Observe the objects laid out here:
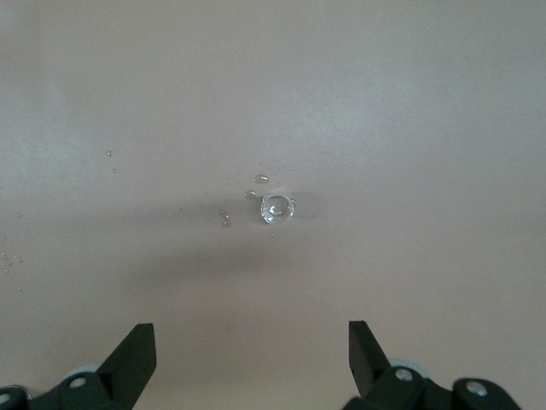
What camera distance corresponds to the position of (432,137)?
0.551 meters

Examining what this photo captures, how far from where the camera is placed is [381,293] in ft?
1.955

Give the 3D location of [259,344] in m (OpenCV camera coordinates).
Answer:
(-0.029, 0.259, 0.616)

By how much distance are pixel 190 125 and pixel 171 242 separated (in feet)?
0.682

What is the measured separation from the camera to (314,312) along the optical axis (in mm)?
604

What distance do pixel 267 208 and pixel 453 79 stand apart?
0.373m

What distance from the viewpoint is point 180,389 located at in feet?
2.078

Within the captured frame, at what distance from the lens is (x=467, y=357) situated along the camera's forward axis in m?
0.613

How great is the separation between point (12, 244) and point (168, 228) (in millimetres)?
294

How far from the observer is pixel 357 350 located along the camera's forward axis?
0.461 ft

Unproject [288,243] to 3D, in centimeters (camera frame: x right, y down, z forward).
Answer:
(2.4, 6.5, 58.5)

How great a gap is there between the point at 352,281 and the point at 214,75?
0.428 meters

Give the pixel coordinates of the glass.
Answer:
(277, 208)

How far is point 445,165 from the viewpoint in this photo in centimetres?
55.8

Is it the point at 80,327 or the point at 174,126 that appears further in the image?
the point at 80,327

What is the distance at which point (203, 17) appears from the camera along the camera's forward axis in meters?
0.532

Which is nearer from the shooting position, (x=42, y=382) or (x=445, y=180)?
(x=445, y=180)
